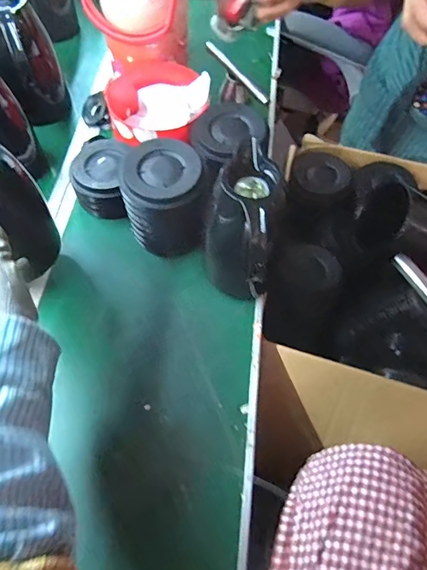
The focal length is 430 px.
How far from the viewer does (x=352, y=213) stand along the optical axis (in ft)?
2.58

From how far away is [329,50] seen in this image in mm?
1078

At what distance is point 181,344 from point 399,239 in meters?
0.41

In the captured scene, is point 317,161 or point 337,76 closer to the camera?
point 317,161

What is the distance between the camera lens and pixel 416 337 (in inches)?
27.52

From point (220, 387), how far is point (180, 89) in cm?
55.8

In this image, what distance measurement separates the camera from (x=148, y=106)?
2.733 feet

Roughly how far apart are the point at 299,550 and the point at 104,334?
366mm

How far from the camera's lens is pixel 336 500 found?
0.46m

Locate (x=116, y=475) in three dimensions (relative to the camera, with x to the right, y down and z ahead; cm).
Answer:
(-11.7, 23.1, 51.8)

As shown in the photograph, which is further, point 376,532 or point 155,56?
point 155,56

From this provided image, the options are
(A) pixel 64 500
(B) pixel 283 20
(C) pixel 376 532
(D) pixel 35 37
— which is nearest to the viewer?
(A) pixel 64 500

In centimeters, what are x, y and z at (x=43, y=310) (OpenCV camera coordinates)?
(-25.1, 3.8, 63.0)

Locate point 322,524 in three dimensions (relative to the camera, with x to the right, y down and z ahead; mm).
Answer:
(116, 256, 456)

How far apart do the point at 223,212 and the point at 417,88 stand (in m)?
0.44

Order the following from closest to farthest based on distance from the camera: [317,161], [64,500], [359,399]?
[64,500]
[359,399]
[317,161]

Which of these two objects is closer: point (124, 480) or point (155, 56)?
point (124, 480)

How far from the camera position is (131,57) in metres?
0.78

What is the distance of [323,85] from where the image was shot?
4.047ft

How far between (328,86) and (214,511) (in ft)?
3.79

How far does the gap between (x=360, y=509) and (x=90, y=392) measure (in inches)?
13.93

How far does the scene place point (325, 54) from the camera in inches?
43.34

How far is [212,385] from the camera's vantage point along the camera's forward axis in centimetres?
58.3
